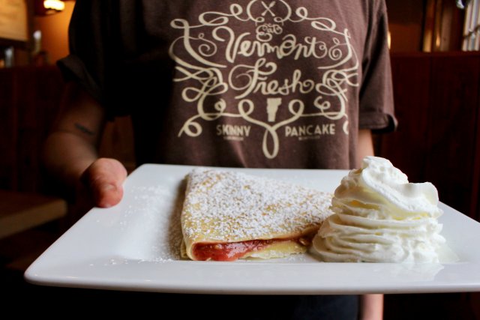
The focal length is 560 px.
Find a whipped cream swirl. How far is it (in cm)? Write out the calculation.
Position in the image: (381, 218)
Opposite edges: (322, 224), (441, 213)
Size in pixels = sqrt((441 - 322)^2 + (224 - 213)^2) = 120 px
Physical size: about 8.9 cm
Distance from the camera = focal length * physical size / size in pixels = 560 * 8.9 / 120 = 41.5 cm
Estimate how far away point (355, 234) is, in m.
0.420
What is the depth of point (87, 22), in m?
0.590
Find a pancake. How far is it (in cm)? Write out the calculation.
Position in the image: (248, 216)
Opposite edges: (182, 215), (329, 215)
Size in pixels = 329 - 182 = 147 px
Physical size: about 12.6 cm
Distance from the camera = focal length * physical size / size in pixels = 560 * 12.6 / 147 = 48.0 cm
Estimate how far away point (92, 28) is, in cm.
58.4
